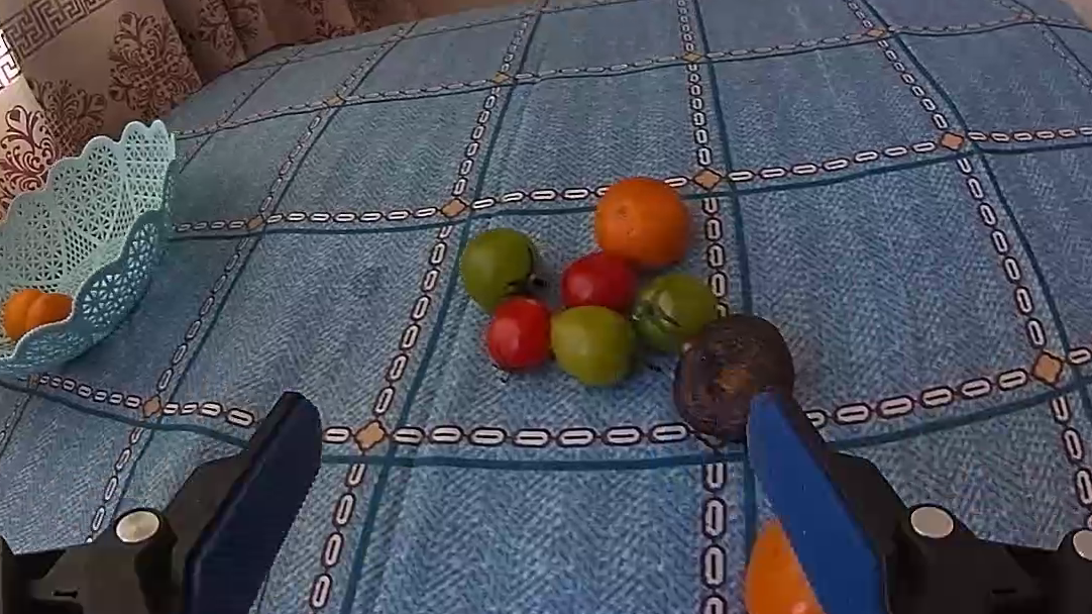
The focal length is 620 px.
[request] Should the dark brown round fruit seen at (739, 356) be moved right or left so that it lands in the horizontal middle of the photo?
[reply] left
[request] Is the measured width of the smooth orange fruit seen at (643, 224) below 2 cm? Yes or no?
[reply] no
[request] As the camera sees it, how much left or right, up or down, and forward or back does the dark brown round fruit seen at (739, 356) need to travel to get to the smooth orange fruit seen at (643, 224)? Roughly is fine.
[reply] left 2 cm, then up 4 cm, then forward 5 cm
